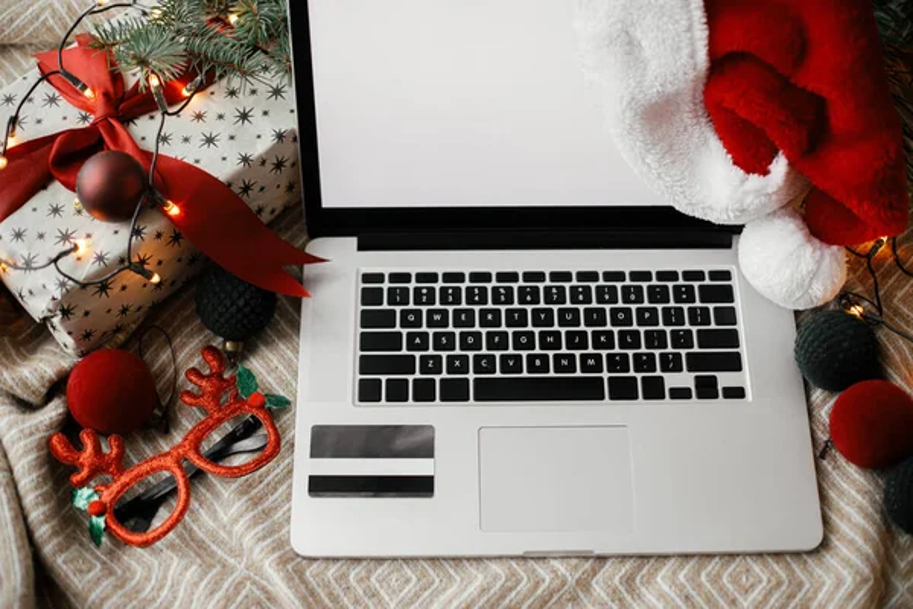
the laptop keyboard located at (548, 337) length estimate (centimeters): 27.3
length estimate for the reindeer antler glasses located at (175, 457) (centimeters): 15.9
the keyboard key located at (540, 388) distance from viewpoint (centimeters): 91.9
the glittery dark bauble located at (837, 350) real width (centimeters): 6.1
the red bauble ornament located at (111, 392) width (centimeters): 6.2
